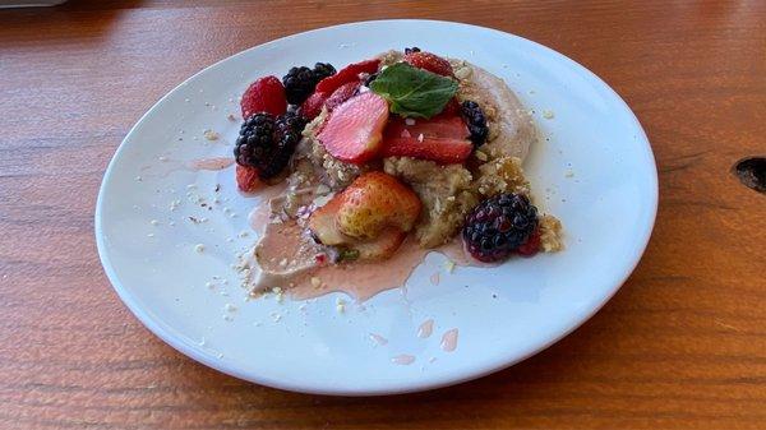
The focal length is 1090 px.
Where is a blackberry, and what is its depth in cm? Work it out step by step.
Pixel: (499, 226)
Edge pixels: (467, 249), (531, 204)
Size in pixels = sqrt((531 - 467)**2 + (249 - 204)**2) = 78 px
Real size ~ 3.2 cm
Depth = focal length * real size / size in pixels = 1090 * 3.2 / 78 = 44.7 cm
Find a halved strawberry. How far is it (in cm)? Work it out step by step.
Pixel: (428, 139)
Edge pixels: (383, 138), (470, 140)
Size in pixels = sqrt((470 - 383)**2 + (140 - 138)**2) = 87 px
Real size ~ 3.8 cm
Depth = focal length * real size / size in pixels = 1090 * 3.8 / 87 = 47.6 cm
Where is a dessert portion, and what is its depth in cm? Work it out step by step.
Pixel: (384, 172)
Edge pixels: (239, 185), (522, 160)
Size in pixels = sqrt((522 - 239)**2 + (185 - 160)**2) = 284 px
Real size ~ 12.6 cm
Depth = focal length * real size / size in pixels = 1090 * 12.6 / 284 = 48.4 cm
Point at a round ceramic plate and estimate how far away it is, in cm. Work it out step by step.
Pixel: (387, 323)
Edge pixels: (100, 254), (655, 200)
Size in pixels = sqrt((655 - 100)**2 + (254 - 200)**2) = 558 px
Real size ~ 23.6 cm
Depth = focal length * real size / size in pixels = 1090 * 23.6 / 558 = 46.1 cm
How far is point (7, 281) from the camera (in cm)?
48.6
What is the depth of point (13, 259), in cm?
49.7
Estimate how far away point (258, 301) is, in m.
0.450
